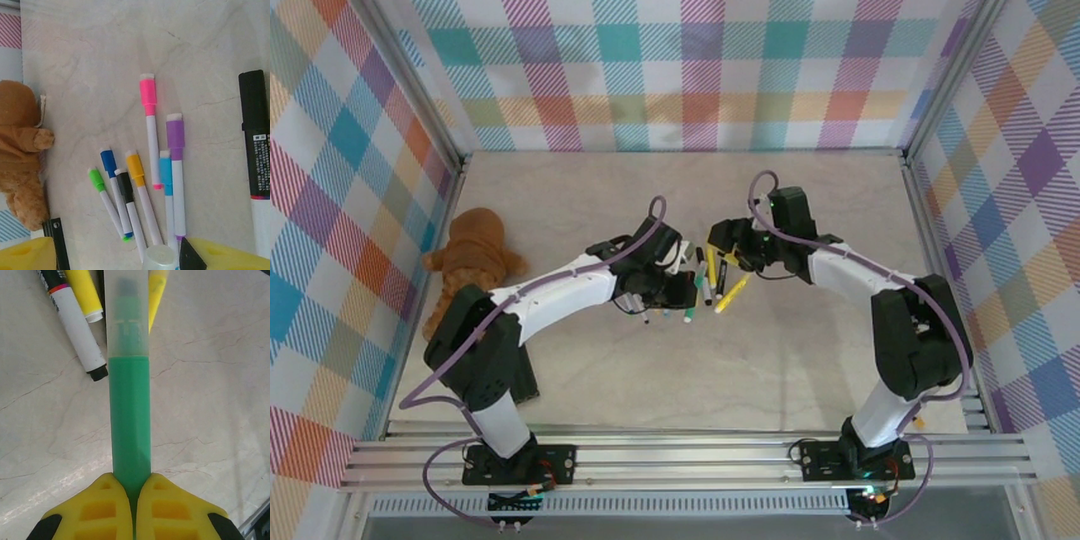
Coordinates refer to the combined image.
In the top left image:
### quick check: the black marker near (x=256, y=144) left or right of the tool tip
Right.

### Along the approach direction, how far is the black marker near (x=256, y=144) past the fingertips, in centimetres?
8.1 centimetres.

